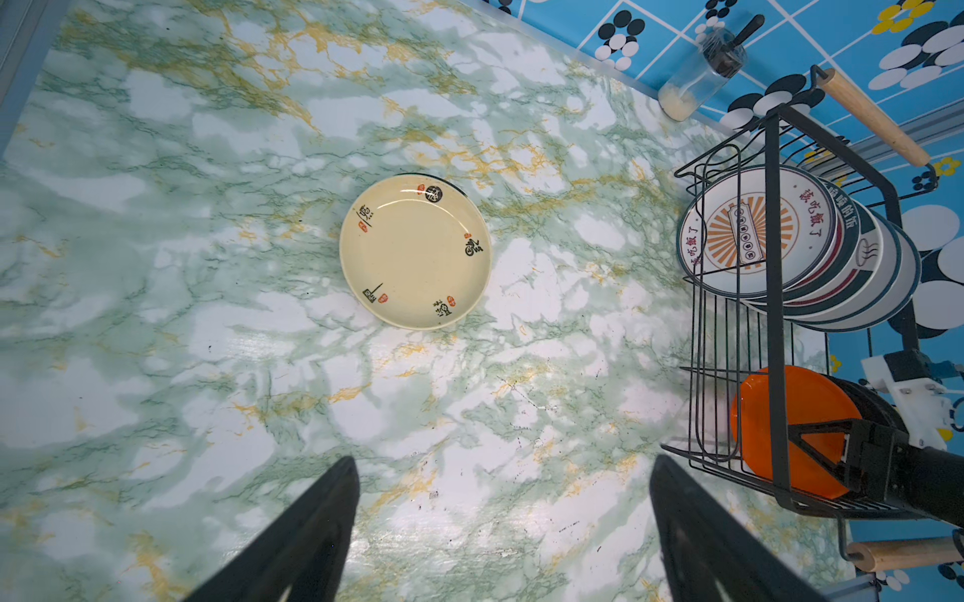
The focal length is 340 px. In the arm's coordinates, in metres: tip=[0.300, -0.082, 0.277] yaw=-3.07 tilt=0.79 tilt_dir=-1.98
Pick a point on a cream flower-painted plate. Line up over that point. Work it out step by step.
Cream flower-painted plate: pixel (416, 245)
Where the gripper would land: (384, 394)
Error right in the picture: about 0.022 m
Error up in the picture: about 0.142 m
Picture right, in the arm's axes = (cos(yaw), sin(yaw)) = (cos(-3.07), sin(-3.07)) = (-0.997, -0.072)
Picture up, in the arm's axes = (-sin(yaw), cos(yaw)) = (0.072, -0.997)
Move = error right * picture right + error up * picture up = 0.022 * (-0.997, -0.072) + 0.142 * (0.072, -0.997) = (-0.012, -0.143) m
New position = tip + move = (0.300, -0.082) + (-0.012, -0.143) = (0.288, -0.225) m
Length of the move = sqrt((-0.012)^2 + (-0.143)^2) = 0.144 m
Lined up to begin with (within 0.02 m)? 0.144 >= 0.02, so no
